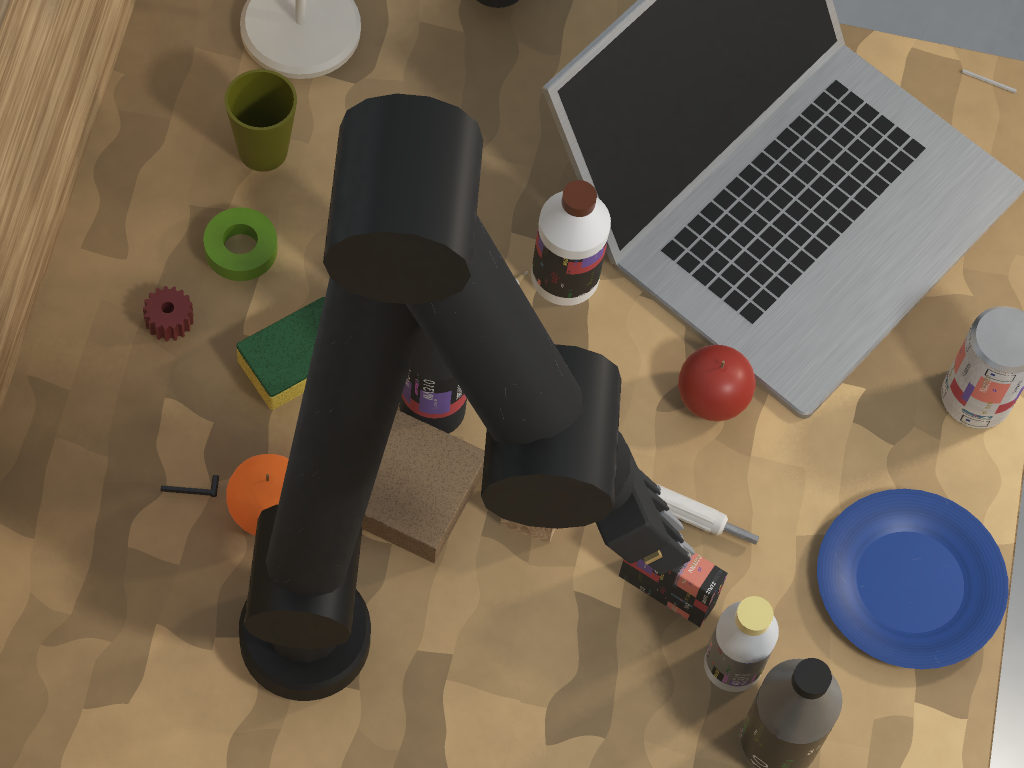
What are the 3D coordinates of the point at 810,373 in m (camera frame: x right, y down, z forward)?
(0.272, -0.010, 2.240)

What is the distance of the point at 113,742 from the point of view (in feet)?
6.743

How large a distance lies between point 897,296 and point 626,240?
0.843 feet

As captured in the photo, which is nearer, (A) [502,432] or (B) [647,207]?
(A) [502,432]

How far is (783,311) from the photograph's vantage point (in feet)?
7.435

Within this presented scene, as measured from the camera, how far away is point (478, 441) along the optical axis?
86.63 inches

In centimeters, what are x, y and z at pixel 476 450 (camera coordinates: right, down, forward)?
(-3.1, 5.8, 215.9)

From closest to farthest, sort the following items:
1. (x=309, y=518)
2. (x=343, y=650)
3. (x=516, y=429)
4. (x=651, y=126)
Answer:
1. (x=516, y=429)
2. (x=309, y=518)
3. (x=343, y=650)
4. (x=651, y=126)

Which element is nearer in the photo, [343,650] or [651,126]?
[343,650]

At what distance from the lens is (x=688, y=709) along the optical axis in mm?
2102

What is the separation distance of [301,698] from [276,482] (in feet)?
0.604

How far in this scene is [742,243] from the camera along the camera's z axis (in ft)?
7.527

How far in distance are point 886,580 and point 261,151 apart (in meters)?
0.688

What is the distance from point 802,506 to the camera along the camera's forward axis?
86.37 inches

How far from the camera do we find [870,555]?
7.129 feet

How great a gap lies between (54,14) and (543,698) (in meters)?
0.712

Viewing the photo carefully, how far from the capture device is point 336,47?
235.4 centimetres

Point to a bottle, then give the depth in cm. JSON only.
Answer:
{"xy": [570, 245], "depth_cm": 217.3}
